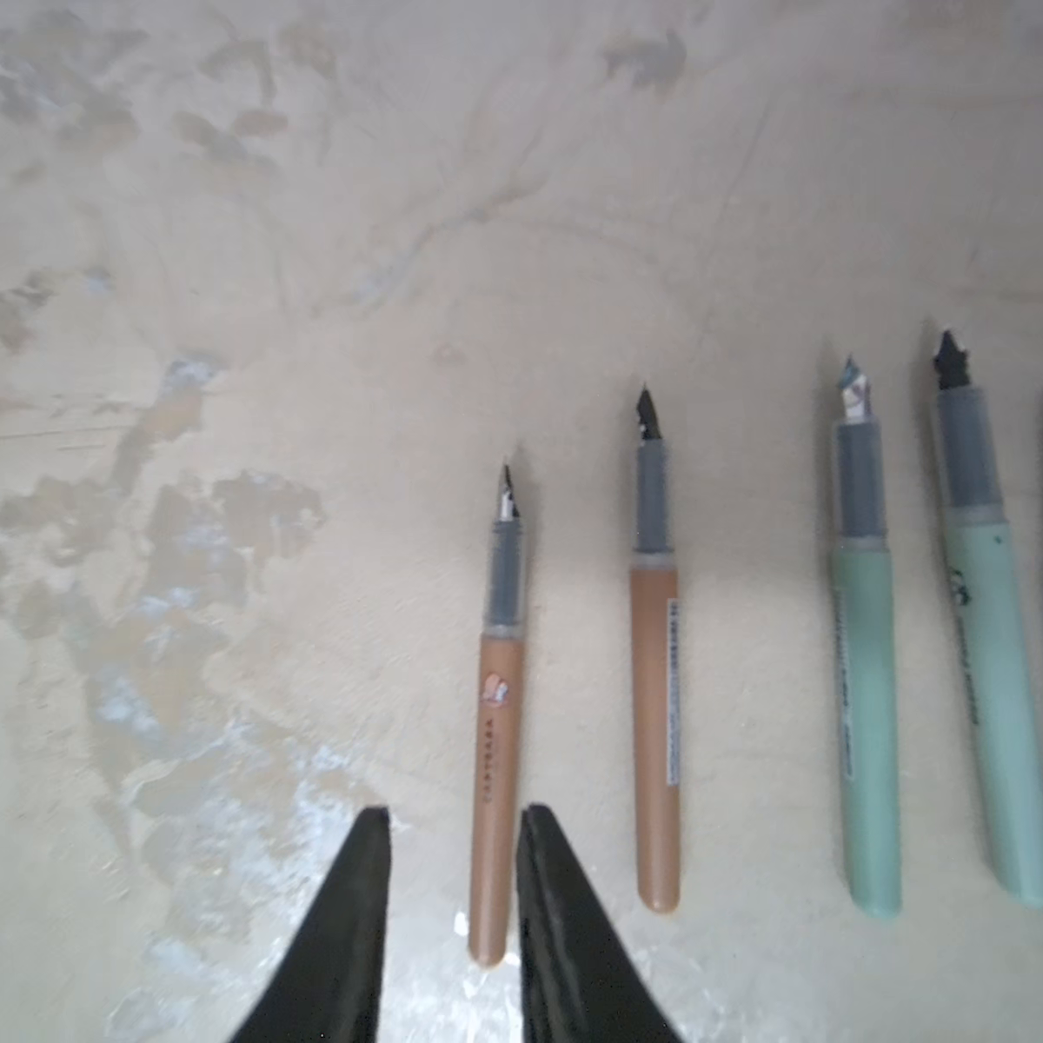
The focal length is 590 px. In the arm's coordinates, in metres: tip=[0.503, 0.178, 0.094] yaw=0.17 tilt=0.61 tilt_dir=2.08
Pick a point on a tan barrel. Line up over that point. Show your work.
Tan barrel: pixel (497, 722)
Where the gripper would land: (502, 742)
Error right in the picture: about -0.001 m
Error up in the picture: about 0.004 m
Picture right, in the arm's axes = (cos(yaw), sin(yaw)) = (cos(0.17), sin(0.17)) = (0.986, 0.169)
Picture up, in the arm's axes = (-sin(yaw), cos(yaw)) = (-0.169, 0.986)
Move = error right * picture right + error up * picture up = -0.001 * (0.986, 0.169) + 0.004 * (-0.169, 0.986) = (-0.002, 0.004) m
Target = tip + move = (0.503, 0.178) + (-0.002, 0.004) = (0.501, 0.182) m
Distance to move = sqrt((-0.002)^2 + 0.004^2) = 0.004 m
Lined up before the move (within 0.02 m)? 0.004 < 0.02, so yes
